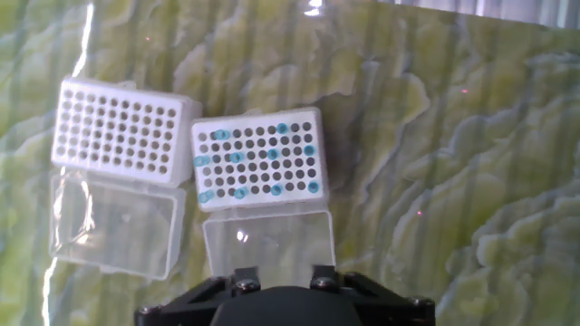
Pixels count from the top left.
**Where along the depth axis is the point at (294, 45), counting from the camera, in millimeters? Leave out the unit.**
411

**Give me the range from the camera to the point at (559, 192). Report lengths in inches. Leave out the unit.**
16.0

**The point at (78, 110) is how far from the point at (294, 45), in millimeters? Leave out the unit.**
210

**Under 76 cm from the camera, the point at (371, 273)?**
Yes.

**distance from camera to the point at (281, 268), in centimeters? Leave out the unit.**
42.6

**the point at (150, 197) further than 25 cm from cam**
Yes.

